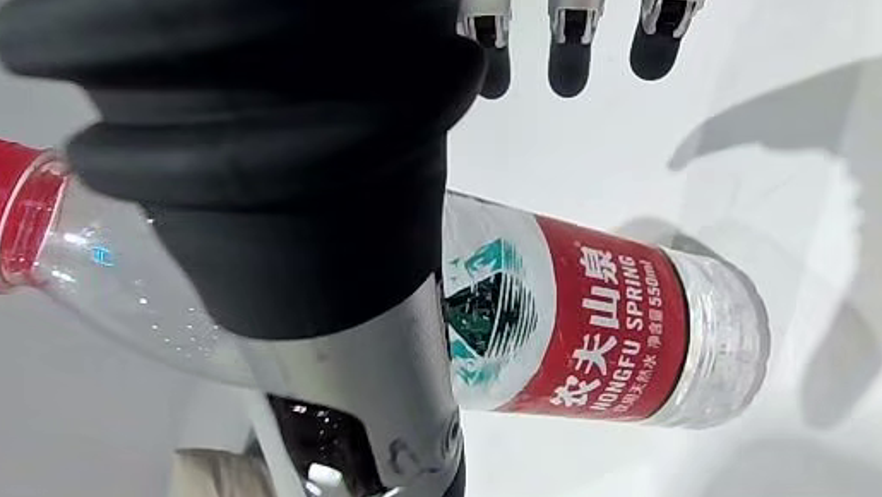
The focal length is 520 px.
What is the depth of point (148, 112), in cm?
4.6
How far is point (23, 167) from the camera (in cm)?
10.7
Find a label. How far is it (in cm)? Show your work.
Location: (615, 352)
Endpoints: (586, 416), (618, 239)
Apparent size = sqrt((618 - 586)^2 + (416 - 239)^2) = 180 px
Physical size: about 5.3 cm
Distance = focal length * physical size / apparent size = 520 * 5.3 / 180 = 15.3 cm
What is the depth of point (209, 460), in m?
0.814
